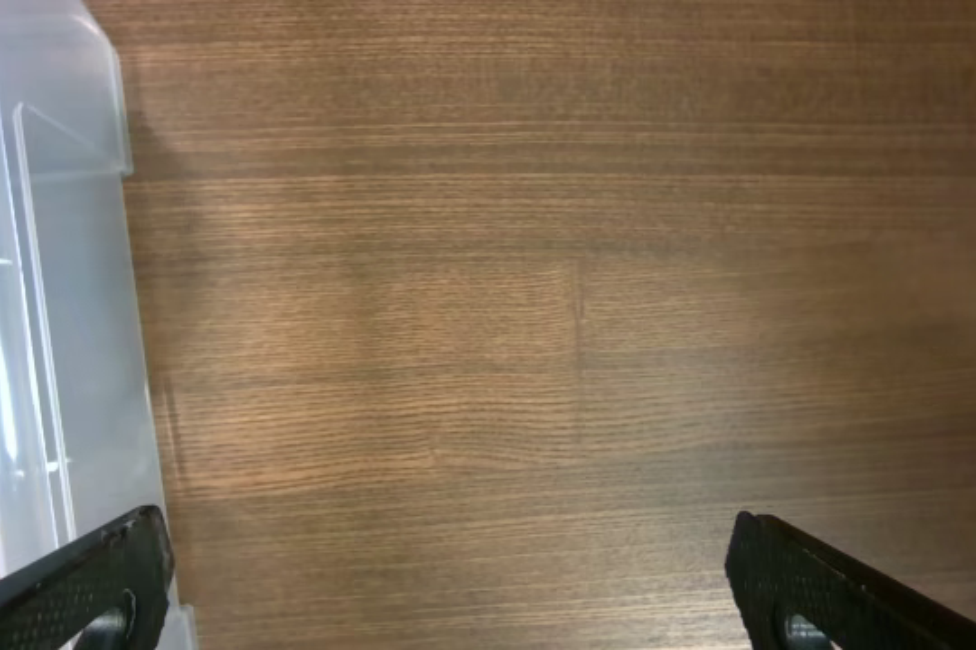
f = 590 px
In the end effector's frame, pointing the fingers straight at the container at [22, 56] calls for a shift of 12.6 cm left and 7.1 cm up.
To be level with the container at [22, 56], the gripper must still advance 10.9 cm.
